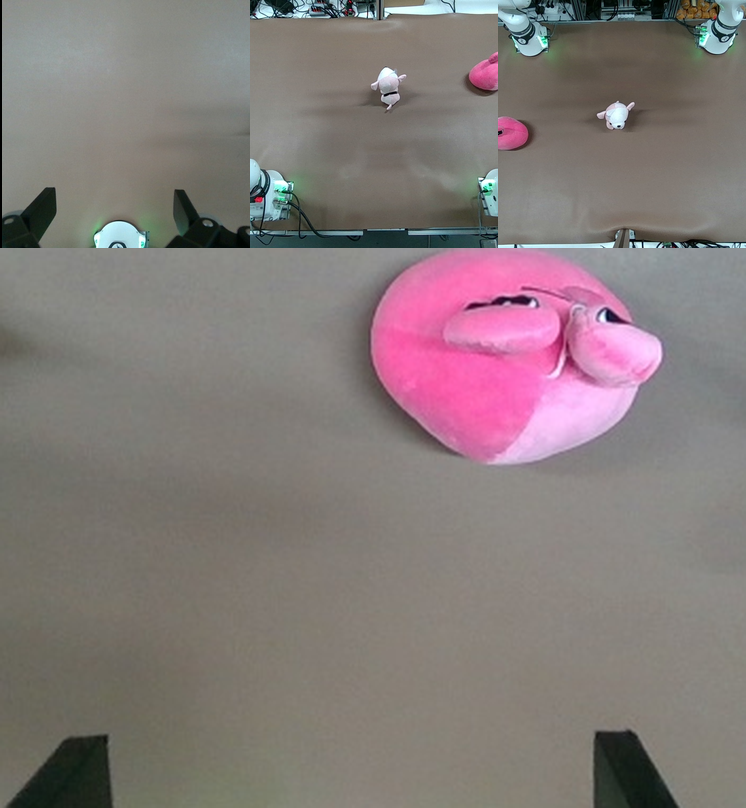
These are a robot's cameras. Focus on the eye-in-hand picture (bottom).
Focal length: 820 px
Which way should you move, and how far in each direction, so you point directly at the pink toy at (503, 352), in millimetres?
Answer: right by 71, up by 77
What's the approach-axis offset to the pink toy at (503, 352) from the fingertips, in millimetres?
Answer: 338
